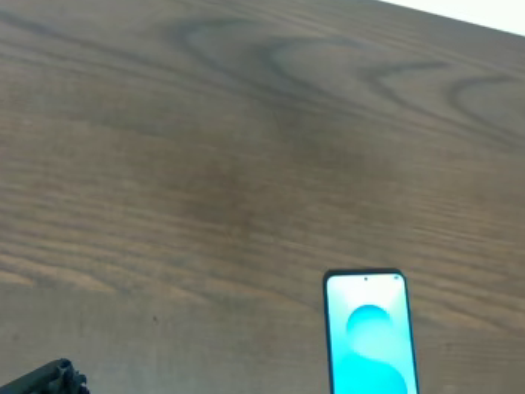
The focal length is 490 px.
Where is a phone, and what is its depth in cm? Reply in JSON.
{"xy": [372, 366], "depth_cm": 41.2}
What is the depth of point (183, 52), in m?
0.462
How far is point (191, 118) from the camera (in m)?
0.443
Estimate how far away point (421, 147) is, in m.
0.495
